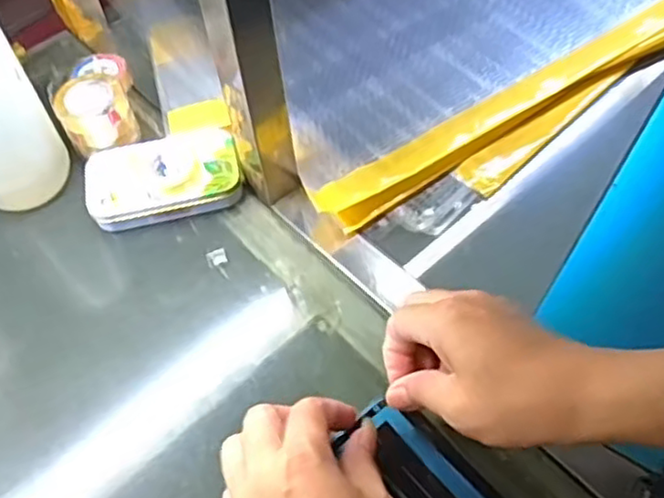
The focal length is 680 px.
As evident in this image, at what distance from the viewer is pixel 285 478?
313mm

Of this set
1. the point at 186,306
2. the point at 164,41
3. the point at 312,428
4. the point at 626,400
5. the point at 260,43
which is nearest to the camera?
the point at 626,400

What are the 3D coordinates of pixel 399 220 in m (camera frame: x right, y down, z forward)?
(0.048, -0.021, 0.487)

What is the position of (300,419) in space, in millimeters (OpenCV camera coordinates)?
(-16, 86, 341)

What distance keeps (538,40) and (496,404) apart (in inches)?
14.28

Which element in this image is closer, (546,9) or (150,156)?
(150,156)

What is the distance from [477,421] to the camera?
32.7 cm

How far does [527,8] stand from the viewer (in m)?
0.590

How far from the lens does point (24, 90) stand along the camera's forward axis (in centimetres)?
44.6

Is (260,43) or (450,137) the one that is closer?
(260,43)

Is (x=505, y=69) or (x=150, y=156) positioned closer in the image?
(x=150, y=156)

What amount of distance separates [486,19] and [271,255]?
288 mm

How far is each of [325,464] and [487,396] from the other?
0.272ft

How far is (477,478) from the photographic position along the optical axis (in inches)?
15.12

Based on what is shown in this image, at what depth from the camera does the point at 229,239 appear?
1.606ft

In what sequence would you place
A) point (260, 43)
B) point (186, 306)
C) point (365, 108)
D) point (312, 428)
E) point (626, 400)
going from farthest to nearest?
point (365, 108)
point (186, 306)
point (260, 43)
point (312, 428)
point (626, 400)

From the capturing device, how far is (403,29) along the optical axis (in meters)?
0.588

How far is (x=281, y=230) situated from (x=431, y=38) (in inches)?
8.78

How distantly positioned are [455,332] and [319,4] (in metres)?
0.395

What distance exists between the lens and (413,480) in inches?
15.00

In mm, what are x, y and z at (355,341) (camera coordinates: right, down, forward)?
(15, 60, 441)

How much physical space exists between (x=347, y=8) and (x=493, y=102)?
17.5cm

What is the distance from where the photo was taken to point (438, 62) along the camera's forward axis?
559 mm
